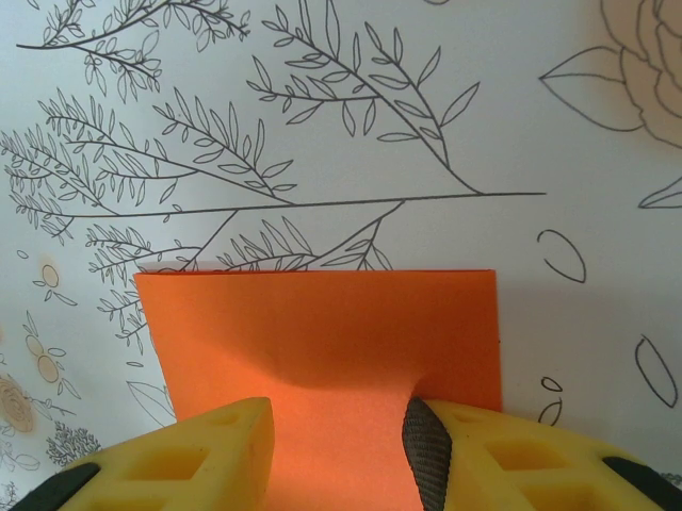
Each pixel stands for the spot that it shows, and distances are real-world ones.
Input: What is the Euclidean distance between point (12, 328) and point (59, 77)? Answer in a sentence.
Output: The actual distance between point (12, 328) and point (59, 77) is close to 10.4 centimeters.
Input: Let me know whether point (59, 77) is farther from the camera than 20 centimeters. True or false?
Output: False
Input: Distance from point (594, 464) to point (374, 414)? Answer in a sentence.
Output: The distance separating point (374, 414) and point (594, 464) is roughly 4.7 centimeters.
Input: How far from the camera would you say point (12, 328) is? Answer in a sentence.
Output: The z-distance from the camera to point (12, 328) is 15.8 centimeters.
